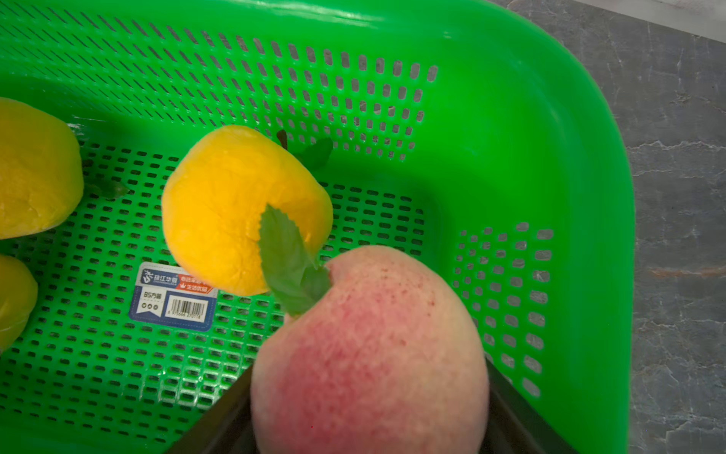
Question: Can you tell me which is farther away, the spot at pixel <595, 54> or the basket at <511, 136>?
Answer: The spot at pixel <595, 54>.

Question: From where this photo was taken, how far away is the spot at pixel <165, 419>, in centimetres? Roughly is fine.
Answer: 16 cm.

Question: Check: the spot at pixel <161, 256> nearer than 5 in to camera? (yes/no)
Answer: No.

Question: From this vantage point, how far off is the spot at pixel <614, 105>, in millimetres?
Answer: 183 mm.

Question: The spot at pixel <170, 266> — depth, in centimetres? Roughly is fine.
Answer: 17 cm.

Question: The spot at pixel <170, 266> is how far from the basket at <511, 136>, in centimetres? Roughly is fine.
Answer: 21 cm.

